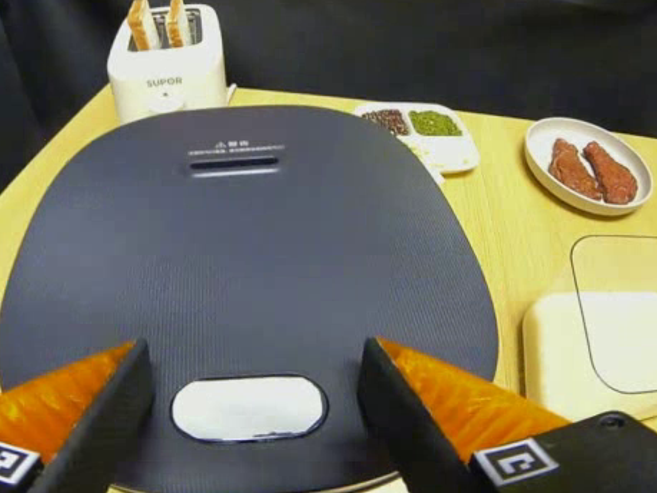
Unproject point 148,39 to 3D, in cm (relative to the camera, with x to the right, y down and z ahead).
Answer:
(-18.8, -24.2, 40.4)

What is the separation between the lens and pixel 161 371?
0.15 m

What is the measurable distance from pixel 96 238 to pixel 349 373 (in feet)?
0.40

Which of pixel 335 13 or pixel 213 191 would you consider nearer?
pixel 213 191

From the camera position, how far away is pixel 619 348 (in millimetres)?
314

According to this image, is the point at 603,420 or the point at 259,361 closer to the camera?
the point at 603,420

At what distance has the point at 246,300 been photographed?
172mm

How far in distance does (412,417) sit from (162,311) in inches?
4.05

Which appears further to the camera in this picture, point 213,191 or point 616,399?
point 616,399

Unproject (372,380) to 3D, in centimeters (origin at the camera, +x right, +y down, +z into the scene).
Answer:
(1.5, 5.0, 14.4)

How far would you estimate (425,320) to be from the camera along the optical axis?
0.17 meters

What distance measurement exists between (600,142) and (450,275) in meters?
0.51

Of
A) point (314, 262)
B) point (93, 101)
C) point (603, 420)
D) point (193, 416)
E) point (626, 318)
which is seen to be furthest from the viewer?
point (93, 101)

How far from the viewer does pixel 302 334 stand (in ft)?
0.54

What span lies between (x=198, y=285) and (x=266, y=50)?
24.21 inches

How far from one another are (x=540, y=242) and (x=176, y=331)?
1.270ft

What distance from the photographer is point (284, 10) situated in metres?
0.61

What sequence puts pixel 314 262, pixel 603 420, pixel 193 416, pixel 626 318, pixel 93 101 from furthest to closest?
pixel 93 101
pixel 626 318
pixel 314 262
pixel 193 416
pixel 603 420

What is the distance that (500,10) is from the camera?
598 millimetres

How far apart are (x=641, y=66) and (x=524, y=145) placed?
15.23 inches

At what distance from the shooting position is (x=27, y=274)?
166 mm

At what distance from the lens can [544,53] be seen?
0.65m

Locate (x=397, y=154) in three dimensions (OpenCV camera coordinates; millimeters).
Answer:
(36, -52, 227)
